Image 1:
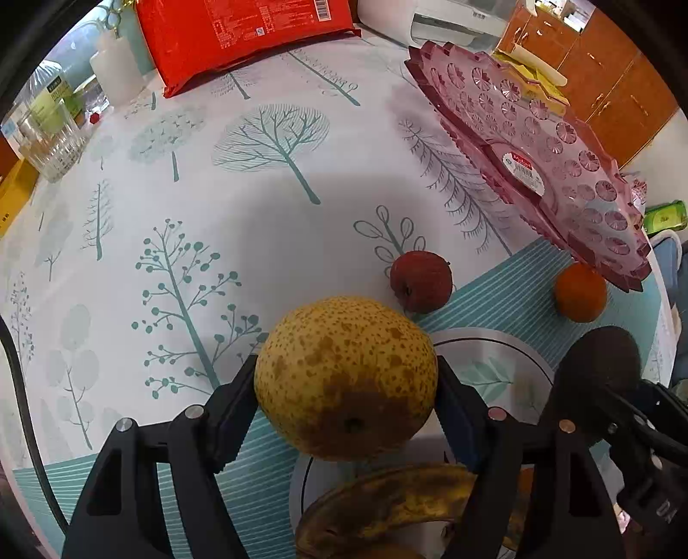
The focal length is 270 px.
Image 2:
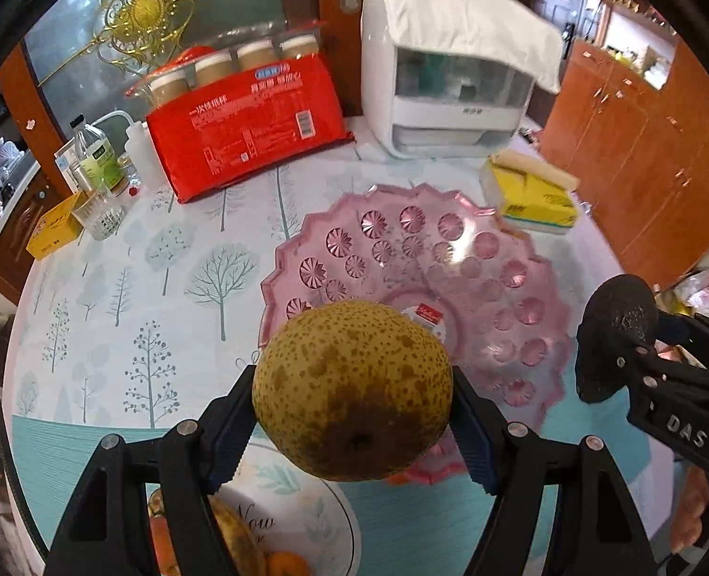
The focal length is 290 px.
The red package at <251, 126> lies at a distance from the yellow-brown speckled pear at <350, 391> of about 397 millimetres.
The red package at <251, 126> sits 343 millimetres from the camera.
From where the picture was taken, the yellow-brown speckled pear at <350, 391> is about 73 millimetres away.
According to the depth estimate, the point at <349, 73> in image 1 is 221 millimetres from the camera.
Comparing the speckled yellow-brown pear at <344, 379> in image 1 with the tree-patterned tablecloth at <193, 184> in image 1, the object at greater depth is the tree-patterned tablecloth.
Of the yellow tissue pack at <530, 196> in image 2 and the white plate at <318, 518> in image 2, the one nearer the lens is the white plate.
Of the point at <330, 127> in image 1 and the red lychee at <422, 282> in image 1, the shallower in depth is the red lychee at <422, 282> in image 1.
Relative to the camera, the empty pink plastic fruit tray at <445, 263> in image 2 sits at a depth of 306 millimetres.
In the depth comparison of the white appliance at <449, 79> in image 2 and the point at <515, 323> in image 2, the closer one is the point at <515, 323> in image 2.
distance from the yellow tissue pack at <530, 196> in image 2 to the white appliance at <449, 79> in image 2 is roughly 196 millimetres
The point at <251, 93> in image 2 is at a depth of 314 millimetres.
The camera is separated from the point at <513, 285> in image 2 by 267 millimetres.
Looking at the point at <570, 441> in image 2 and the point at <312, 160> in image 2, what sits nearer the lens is the point at <570, 441> in image 2.
